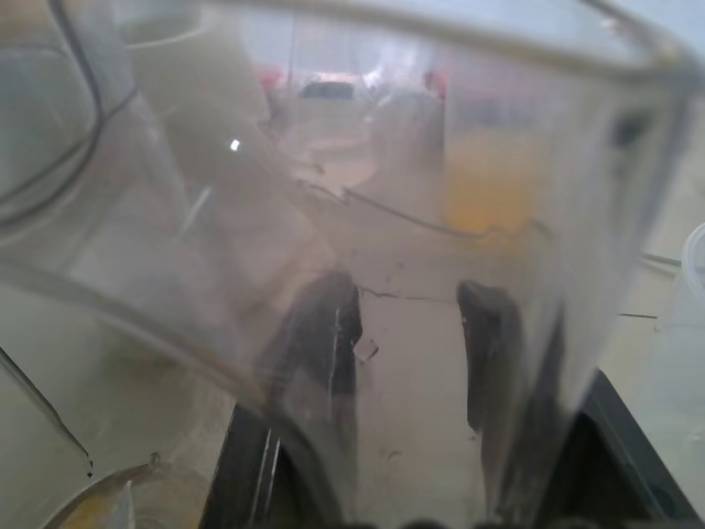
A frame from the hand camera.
1. How far away from the viewer does the surface at x=252, y=427 sit, in meters? Roughly is fine.
0.06 m
2. Give me the range from the camera to the surface at x=230, y=474. (in meters) Roughly is fine.
0.06 m
3. Camera-to-surface at x=596, y=465 range, in meters? Roughly is fine.
0.06 m
4. How far apart are the surface at x=252, y=427 and the surface at x=587, y=440 in real space, point to point, in meters? Roughly is fine.
0.05 m
5. What is the depth value of the surface at x=587, y=440, in meters? Roughly is fine.
0.06 m
6. Does the surface at x=238, y=412 sit beyond the 0.05 m mark from the camera? (Y/N)
Y
7. I'm wondering how far the surface at x=238, y=412 is from the surface at x=596, y=465. (in meters) Roughly is fine.
0.05 m
